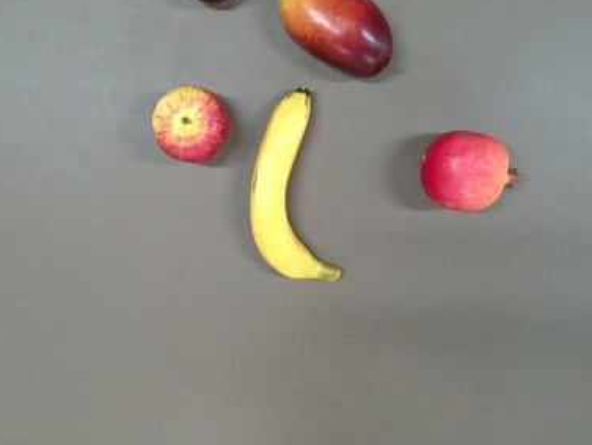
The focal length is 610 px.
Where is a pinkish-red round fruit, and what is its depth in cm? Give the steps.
Position in the image: (467, 170)
Edges: (468, 131), (468, 211)
Apparent span = 211 - 131 = 80 px
Real span ≈ 7.2 cm
Distance = focal length × real span / apparent span = 610 × 7.2 / 80 = 54.9 cm
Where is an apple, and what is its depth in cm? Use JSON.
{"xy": [192, 123], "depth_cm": 55.6}
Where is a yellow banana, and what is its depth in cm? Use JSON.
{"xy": [278, 186], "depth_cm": 58.8}
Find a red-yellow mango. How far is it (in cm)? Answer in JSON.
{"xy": [336, 22], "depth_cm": 54.0}
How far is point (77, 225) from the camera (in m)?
0.644
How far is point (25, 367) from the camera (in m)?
0.675
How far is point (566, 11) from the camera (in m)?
0.572
